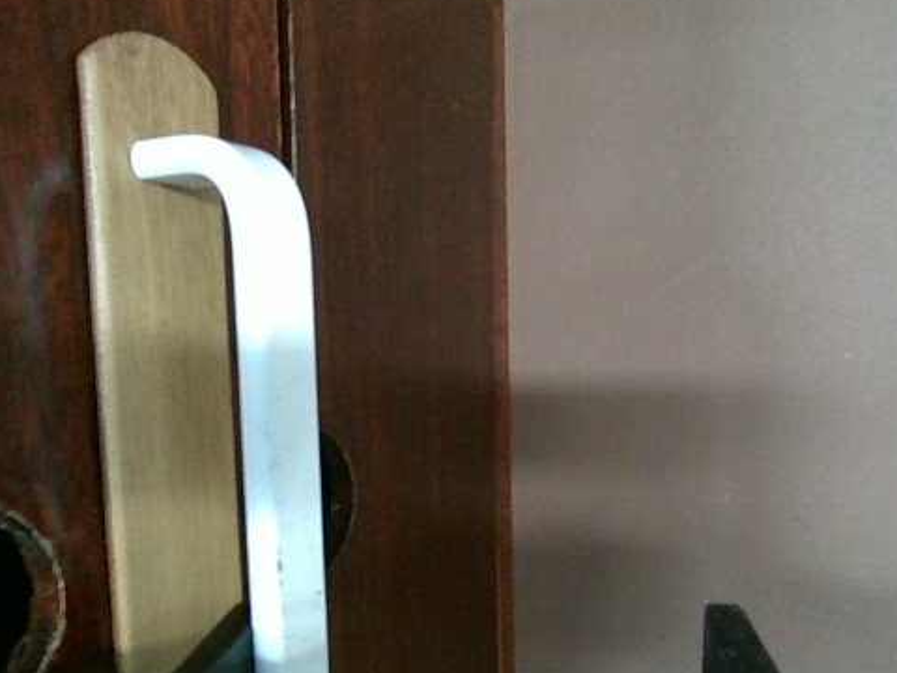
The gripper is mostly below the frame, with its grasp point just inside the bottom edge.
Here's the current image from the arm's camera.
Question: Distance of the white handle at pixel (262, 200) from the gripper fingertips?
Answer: 10.6 centimetres.

